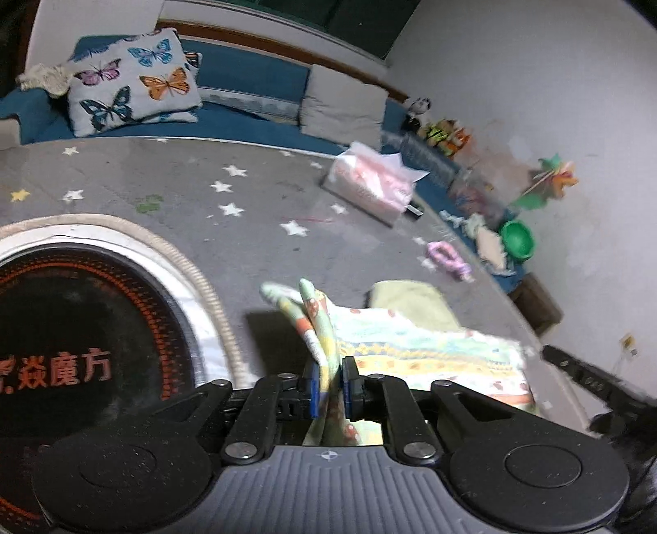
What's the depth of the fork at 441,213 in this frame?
There isn't a fork in this view.

Can you tell how far the cloth at 431,348 is from the camera?
Roughly 0.25 meters.

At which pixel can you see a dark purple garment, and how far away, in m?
I'd need a view that shows the dark purple garment, and this one doesn't.

